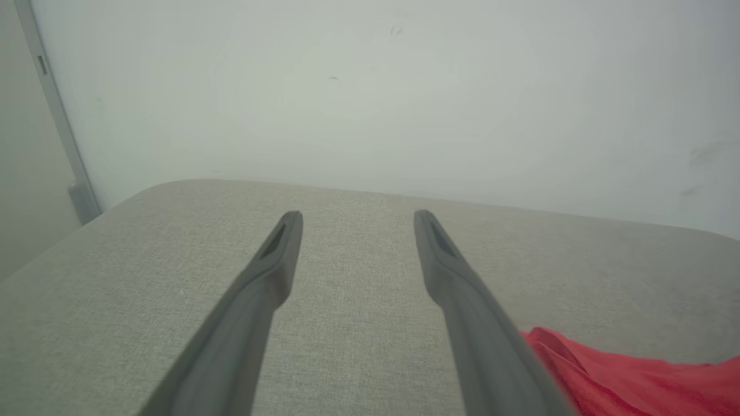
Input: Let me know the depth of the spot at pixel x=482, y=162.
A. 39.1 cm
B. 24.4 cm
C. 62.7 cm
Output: C. 62.7 cm
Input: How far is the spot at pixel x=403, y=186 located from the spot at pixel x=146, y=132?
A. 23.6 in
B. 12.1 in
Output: A. 23.6 in
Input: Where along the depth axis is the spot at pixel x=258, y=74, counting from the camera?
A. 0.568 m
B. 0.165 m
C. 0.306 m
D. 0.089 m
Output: A. 0.568 m
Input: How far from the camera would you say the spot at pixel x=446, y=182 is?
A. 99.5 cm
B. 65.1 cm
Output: B. 65.1 cm
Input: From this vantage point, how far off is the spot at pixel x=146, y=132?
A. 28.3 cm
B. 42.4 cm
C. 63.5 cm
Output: C. 63.5 cm
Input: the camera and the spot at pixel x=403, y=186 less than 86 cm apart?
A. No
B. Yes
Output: B. Yes
